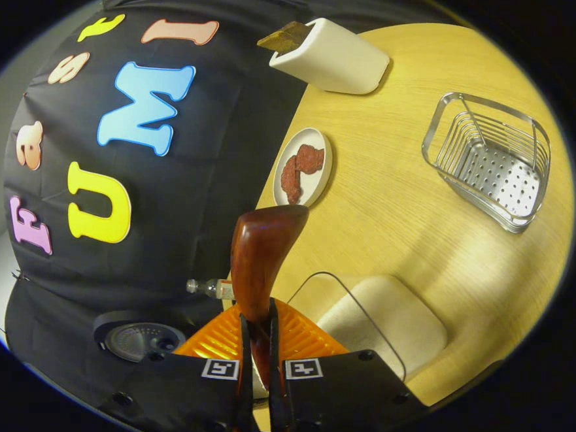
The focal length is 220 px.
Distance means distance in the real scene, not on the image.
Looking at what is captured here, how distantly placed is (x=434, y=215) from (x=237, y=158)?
0.65m

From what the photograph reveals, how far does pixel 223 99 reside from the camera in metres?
0.60

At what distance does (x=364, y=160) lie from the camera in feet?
1.02

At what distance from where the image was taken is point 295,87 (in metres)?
0.66

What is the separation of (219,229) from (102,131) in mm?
645

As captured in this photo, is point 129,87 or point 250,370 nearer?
point 250,370

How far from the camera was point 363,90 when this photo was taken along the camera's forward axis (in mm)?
278

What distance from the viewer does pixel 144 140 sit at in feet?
1.83

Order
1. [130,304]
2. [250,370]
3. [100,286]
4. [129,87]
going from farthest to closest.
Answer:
[130,304] → [100,286] → [129,87] → [250,370]

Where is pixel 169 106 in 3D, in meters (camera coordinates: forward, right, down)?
(0.538, -0.389, -0.428)

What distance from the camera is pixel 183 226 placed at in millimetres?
722

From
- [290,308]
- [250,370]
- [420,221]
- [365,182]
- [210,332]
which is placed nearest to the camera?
[250,370]

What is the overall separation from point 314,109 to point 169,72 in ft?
1.77

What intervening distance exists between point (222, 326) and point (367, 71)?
1.282 ft

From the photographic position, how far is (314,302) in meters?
0.33

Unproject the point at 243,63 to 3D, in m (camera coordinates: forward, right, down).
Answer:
(0.556, -0.135, -0.623)

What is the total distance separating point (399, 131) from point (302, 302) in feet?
1.20

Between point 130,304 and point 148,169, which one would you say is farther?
point 130,304

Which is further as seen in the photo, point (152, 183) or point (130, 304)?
point (130, 304)

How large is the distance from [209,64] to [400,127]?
68.4cm

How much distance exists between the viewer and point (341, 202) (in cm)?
34.6

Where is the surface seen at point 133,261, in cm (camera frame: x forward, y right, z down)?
(68.1, -62.8, 21.9)

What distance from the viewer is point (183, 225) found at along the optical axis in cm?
72.1
